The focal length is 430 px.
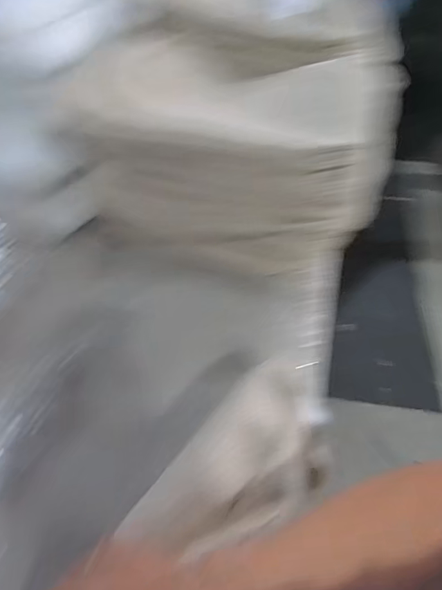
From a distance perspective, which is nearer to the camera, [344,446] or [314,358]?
[314,358]

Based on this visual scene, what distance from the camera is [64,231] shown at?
931mm

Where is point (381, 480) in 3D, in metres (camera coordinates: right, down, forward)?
(0.119, 0.137, 0.327)

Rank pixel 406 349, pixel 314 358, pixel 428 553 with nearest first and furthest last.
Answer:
pixel 428 553
pixel 314 358
pixel 406 349

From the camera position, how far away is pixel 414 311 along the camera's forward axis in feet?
5.266

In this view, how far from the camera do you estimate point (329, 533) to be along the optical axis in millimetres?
328

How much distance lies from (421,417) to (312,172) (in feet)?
3.393

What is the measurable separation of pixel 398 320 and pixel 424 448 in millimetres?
460

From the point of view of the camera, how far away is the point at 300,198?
675 millimetres

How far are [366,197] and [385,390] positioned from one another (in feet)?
3.431

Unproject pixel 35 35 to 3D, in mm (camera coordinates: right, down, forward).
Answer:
(-335, -468, 751)

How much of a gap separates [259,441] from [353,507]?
163 mm

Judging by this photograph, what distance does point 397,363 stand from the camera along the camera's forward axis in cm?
156.9

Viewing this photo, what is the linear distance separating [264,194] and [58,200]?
18.43 inches

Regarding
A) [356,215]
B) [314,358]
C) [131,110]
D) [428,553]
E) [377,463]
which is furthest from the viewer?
[377,463]

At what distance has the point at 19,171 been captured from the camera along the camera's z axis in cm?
84.8

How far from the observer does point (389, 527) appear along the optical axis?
0.318 metres

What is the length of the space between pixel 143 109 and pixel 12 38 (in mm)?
325

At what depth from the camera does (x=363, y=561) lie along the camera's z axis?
31.9 cm

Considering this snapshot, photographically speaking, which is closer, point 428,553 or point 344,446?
point 428,553

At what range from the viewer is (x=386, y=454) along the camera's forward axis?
1.406 metres

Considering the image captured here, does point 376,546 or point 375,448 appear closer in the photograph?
point 376,546

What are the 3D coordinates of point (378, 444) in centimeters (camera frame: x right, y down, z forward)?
(51.2, 47.9, 141.7)
